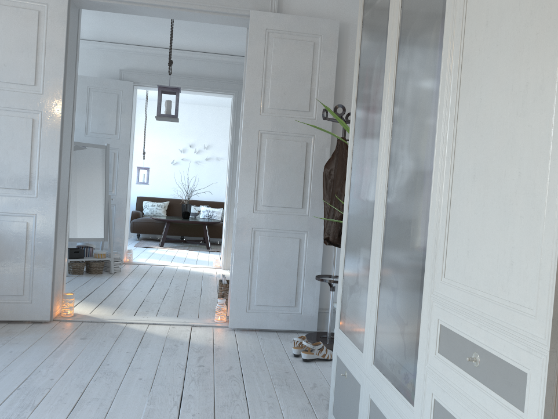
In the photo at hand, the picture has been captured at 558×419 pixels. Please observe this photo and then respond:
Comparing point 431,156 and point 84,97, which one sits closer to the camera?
point 431,156

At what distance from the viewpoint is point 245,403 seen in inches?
97.7

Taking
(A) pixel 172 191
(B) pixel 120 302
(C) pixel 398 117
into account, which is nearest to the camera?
(C) pixel 398 117

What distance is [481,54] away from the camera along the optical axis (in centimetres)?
119

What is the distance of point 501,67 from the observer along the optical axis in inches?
43.4

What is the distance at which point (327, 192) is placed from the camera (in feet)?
11.6

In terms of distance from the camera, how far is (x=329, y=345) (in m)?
3.47

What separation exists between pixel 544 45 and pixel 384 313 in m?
2.94

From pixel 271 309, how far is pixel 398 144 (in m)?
1.56

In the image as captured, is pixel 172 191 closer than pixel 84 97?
No

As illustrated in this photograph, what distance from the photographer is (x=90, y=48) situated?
656cm

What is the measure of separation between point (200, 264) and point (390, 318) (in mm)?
4036

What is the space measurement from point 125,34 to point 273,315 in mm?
4089

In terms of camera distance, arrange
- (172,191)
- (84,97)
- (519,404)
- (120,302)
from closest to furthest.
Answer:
1. (519,404)
2. (120,302)
3. (84,97)
4. (172,191)

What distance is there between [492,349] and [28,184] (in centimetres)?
335

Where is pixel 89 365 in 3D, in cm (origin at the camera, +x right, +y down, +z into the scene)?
(-106, 87, 285)

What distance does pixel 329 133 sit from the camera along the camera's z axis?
9.04 feet

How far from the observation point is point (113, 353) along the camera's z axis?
3.08 metres

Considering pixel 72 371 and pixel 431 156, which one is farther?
pixel 431 156

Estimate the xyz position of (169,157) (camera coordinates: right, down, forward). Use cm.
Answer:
(-227, -107, 1064)

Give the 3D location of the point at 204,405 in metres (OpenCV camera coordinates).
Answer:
(-0.35, 0.93, 2.41)

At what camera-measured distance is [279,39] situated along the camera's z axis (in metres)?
3.77

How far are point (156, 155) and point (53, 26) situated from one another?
7.11 metres
